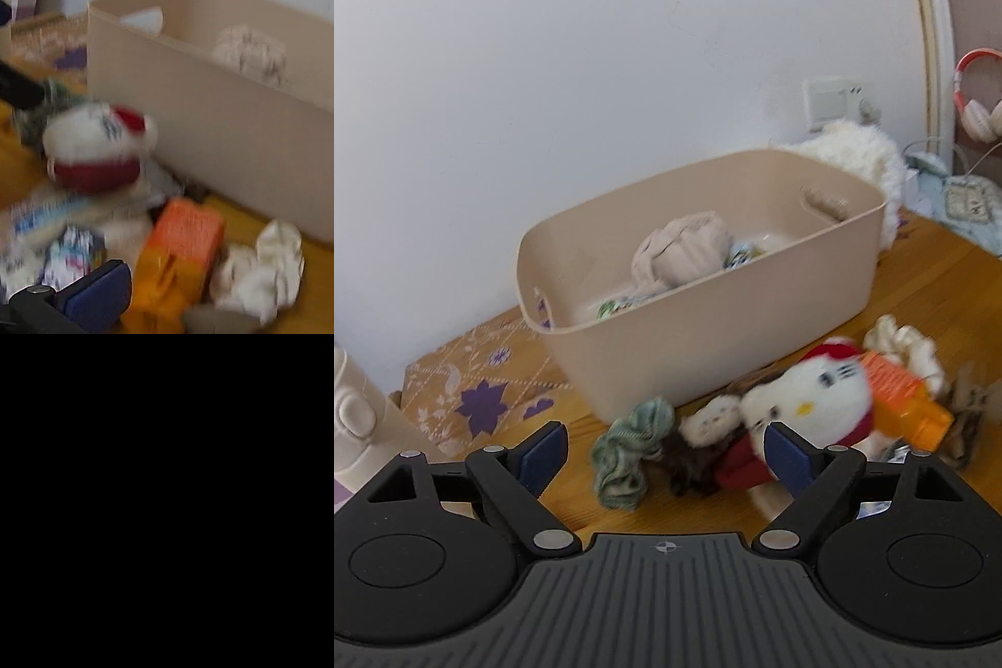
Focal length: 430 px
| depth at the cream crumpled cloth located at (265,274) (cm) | 23.6 |
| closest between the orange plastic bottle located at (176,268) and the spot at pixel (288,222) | orange plastic bottle located at (176,268) |
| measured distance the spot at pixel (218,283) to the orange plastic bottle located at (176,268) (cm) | 2.9 |
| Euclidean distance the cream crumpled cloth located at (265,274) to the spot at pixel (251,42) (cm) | 20.4 |
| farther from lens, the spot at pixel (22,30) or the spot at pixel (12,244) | spot at pixel (22,30) |
